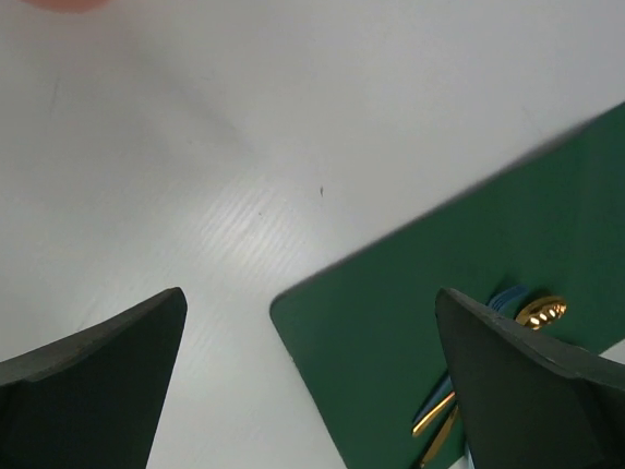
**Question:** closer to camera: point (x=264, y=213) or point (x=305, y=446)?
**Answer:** point (x=264, y=213)

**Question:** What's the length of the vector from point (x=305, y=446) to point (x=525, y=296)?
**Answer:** about 0.266 m

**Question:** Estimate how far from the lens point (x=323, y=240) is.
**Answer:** about 0.337 m

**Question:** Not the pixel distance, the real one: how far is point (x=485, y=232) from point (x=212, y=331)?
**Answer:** about 0.259 m

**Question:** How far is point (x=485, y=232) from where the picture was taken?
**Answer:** about 0.395 m

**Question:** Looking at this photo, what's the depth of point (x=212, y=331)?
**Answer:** about 0.322 m

